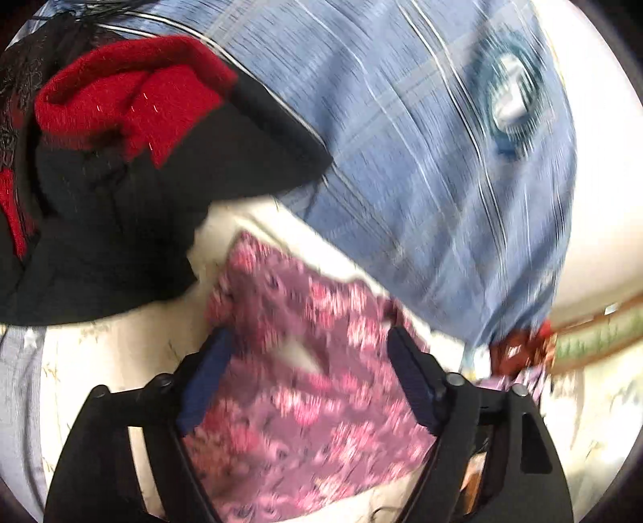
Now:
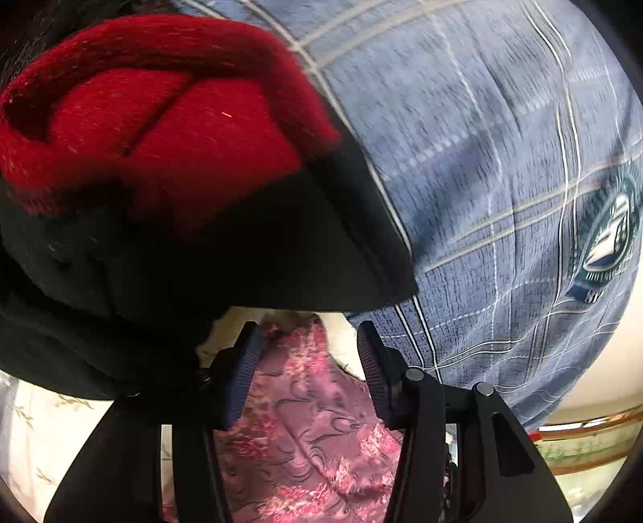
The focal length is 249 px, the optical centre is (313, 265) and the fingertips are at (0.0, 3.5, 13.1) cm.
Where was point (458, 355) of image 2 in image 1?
[414, 232]
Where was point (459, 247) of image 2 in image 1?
[360, 127]
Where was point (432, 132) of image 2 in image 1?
[304, 58]
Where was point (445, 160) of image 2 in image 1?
[320, 71]
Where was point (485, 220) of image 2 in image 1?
[372, 103]
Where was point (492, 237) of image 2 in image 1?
[388, 117]
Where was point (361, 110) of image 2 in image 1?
[254, 62]
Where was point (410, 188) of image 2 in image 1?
[303, 97]
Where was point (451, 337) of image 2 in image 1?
[398, 213]
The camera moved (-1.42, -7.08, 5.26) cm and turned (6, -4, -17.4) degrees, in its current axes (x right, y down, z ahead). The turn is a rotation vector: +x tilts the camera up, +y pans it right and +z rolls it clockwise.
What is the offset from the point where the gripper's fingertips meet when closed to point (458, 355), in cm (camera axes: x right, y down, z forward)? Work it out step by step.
Match in image 1: (414, 232)
Lens distortion: too large to triangulate
Depth by eye ≈ 23.0 cm
Right of the camera ≈ 16.2 cm
Down from the camera ≈ 10.1 cm
From the fingertips = (right, down, depth) − fingertips = (16.2, 10.1, 23.0) − (0.0, 3.5, 13.1) = (16.2, 6.6, 9.9) cm
Between the fingers? no
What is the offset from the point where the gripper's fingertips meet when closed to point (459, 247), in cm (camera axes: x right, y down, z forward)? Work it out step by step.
Match in image 1: (360, 127)
Lens distortion: too large to triangulate
Depth by eye ≈ 15.8 cm
Right of the camera ≈ 10.6 cm
Down from the camera ≈ -1.3 cm
From the fingertips = (right, down, depth) − fingertips = (10.6, -1.3, 15.8) − (0.0, 3.5, 13.1) = (10.6, -4.8, 2.7) cm
Between the fingers? no
